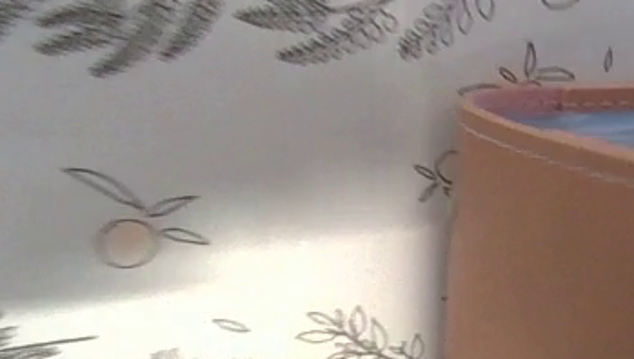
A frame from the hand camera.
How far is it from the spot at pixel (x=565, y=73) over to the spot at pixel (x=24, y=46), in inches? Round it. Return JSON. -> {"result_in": 3}
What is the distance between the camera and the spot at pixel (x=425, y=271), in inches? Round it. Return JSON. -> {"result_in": 5}
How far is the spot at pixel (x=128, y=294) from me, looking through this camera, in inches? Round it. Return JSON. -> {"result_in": 5}
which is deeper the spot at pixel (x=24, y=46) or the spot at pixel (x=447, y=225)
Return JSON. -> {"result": "spot at pixel (x=447, y=225)"}
